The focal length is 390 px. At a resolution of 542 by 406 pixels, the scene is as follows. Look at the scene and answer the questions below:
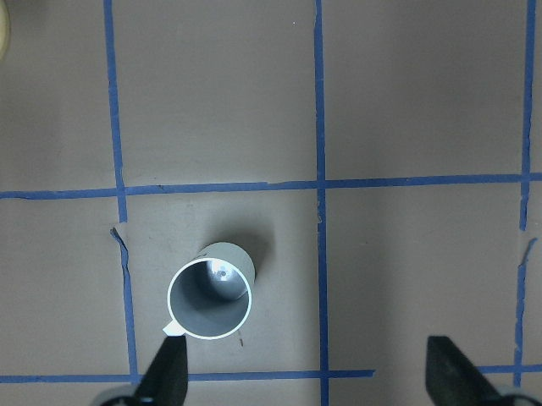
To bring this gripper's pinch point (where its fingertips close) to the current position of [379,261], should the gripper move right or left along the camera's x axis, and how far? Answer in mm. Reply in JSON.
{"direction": "right", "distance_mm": 117}

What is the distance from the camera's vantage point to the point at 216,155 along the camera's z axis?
466mm

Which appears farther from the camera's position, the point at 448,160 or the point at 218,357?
the point at 218,357

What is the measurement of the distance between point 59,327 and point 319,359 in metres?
0.328

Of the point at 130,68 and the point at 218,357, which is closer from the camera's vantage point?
the point at 130,68

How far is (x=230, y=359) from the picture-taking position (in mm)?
494

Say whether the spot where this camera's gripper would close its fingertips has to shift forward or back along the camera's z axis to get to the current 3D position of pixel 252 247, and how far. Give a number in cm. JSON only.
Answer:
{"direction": "forward", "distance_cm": 31.7}

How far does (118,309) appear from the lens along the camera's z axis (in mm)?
489

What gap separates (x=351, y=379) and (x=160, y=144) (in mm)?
374

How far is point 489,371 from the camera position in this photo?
1.601ft

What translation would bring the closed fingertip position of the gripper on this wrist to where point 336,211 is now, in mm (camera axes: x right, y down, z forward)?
(64, -50, 310)

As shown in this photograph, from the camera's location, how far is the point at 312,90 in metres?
0.456

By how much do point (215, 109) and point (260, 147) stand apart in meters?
0.069

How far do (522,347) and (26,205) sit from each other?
2.079 ft

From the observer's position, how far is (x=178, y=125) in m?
0.463

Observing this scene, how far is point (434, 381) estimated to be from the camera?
13.9 cm

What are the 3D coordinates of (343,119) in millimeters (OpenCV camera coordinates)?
(82, -99, 459)

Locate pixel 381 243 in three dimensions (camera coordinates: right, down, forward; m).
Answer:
(0.131, 0.047, 0.474)

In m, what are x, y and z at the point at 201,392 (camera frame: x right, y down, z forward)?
(-0.092, 0.239, 0.499)

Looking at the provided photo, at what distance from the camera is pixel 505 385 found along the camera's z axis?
48.9 centimetres

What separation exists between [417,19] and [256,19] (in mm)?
184

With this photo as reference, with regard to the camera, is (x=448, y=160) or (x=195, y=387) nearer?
(x=448, y=160)

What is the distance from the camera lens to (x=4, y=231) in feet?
1.575

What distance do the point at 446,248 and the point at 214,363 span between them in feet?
1.048

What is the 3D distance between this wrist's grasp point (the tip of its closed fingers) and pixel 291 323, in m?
0.339
